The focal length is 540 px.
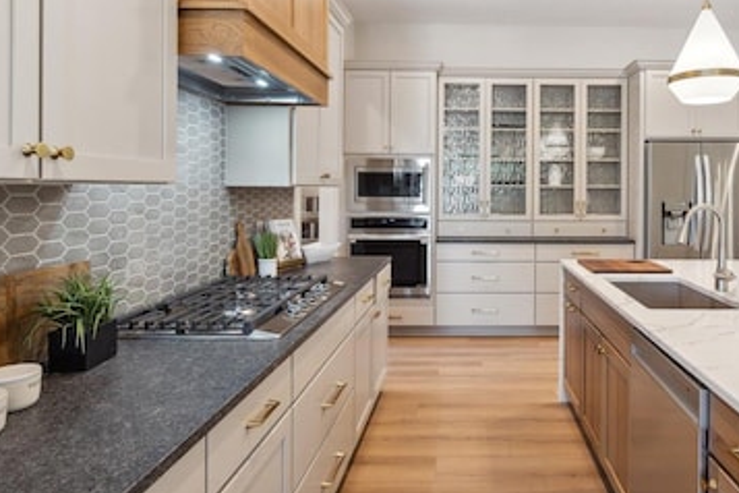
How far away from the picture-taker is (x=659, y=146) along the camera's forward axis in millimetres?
4180

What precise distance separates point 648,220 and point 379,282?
2.53 metres

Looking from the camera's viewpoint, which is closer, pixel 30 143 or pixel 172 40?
pixel 30 143

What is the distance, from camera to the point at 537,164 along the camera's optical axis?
15.4ft

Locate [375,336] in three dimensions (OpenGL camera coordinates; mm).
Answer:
(72, -499, -3247)

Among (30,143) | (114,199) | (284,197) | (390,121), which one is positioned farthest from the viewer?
(390,121)

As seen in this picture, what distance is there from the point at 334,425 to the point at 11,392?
3.85 feet

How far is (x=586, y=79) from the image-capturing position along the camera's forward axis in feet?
14.9

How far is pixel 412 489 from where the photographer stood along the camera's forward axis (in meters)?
2.48

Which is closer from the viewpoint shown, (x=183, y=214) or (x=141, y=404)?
(x=141, y=404)

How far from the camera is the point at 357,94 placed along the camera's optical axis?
15.5 feet

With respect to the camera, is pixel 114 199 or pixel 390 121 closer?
pixel 114 199

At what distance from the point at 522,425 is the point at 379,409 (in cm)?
85

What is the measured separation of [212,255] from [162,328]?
86 cm

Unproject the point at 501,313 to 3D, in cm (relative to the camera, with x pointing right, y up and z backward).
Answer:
(119, -58, -470)

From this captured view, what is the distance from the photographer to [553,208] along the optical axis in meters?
4.80

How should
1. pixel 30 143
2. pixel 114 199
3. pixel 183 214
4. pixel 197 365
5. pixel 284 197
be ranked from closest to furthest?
pixel 30 143, pixel 197 365, pixel 114 199, pixel 183 214, pixel 284 197

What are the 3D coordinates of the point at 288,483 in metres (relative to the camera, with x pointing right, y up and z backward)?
(-0.20, -0.65, -1.70)

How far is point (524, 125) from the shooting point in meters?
4.73

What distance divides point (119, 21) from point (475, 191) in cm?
387

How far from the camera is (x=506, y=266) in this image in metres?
4.66

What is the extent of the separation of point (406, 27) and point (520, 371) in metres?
3.28

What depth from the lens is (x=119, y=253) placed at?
196 centimetres
